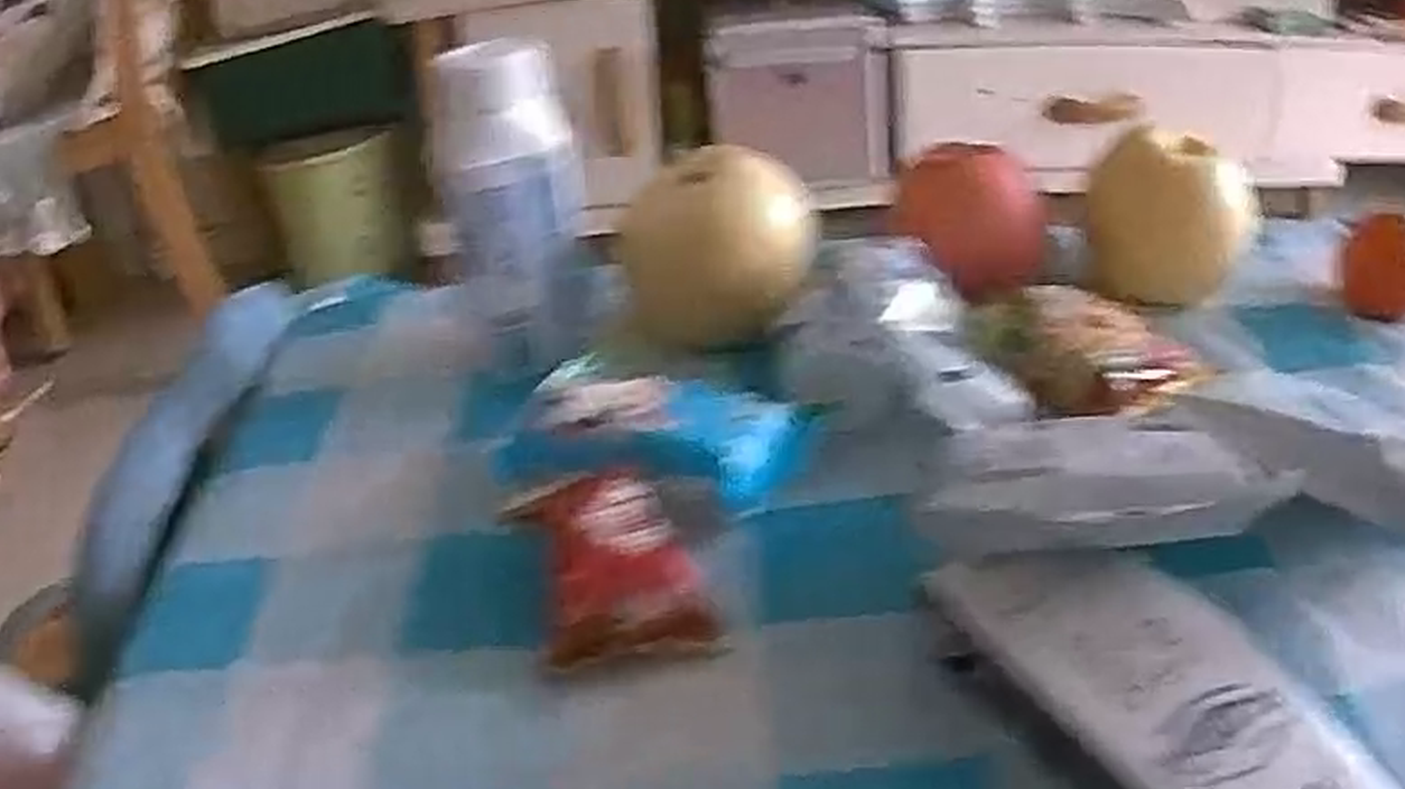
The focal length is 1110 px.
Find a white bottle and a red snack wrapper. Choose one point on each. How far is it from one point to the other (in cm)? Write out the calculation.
White bottle: at (502, 150), depth: about 38.5 cm
Red snack wrapper: at (623, 582), depth: about 31.3 cm
Offset across the image: about 16.6 cm
Depth offset = 38.5 - 31.3 = 7.2 cm
Straight-line distance = sqrt(offset across the image^2 + depth offset^2) = sqrt(16.6^2 + 7.2^2) = 18.1 cm
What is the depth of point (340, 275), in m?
1.466
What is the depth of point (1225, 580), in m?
0.329
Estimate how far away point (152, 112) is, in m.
1.134
